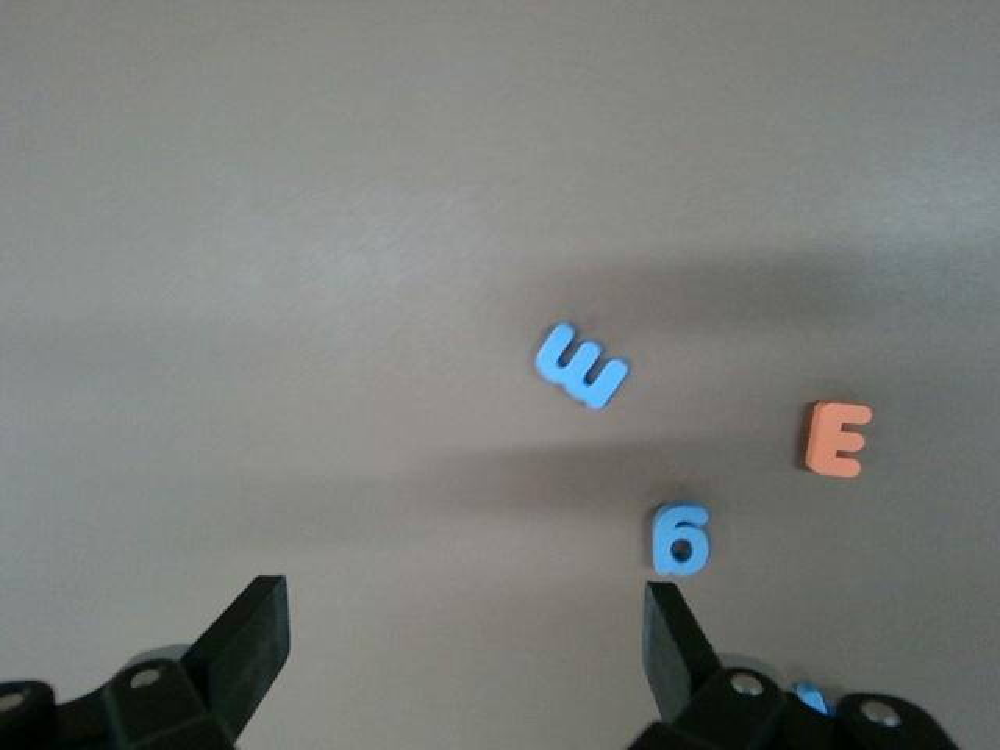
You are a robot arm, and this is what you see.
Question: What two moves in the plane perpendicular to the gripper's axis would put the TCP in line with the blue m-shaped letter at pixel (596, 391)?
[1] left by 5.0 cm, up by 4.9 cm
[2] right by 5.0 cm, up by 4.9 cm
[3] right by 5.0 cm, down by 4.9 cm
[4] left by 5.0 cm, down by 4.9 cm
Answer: [2] right by 5.0 cm, up by 4.9 cm

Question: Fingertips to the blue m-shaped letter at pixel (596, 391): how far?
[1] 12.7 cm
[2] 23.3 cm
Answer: [1] 12.7 cm

